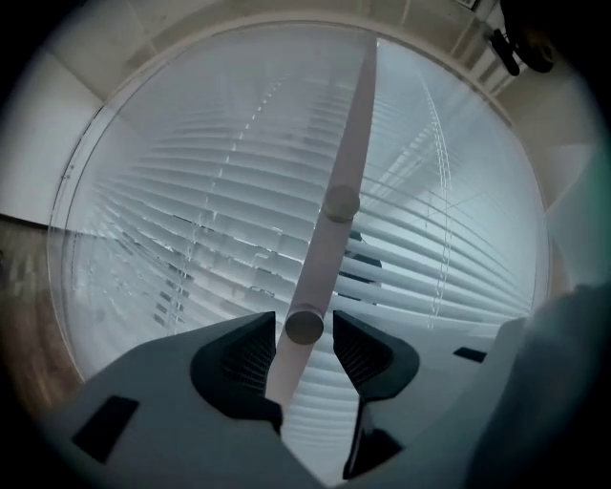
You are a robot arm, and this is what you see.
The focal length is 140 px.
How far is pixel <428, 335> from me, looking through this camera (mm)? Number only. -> 132
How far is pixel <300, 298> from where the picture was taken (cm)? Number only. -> 11.5
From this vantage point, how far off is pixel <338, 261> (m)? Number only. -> 0.121
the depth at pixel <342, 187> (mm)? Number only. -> 122
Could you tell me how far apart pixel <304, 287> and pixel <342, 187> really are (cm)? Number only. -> 9.2
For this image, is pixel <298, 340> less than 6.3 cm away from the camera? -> Nope
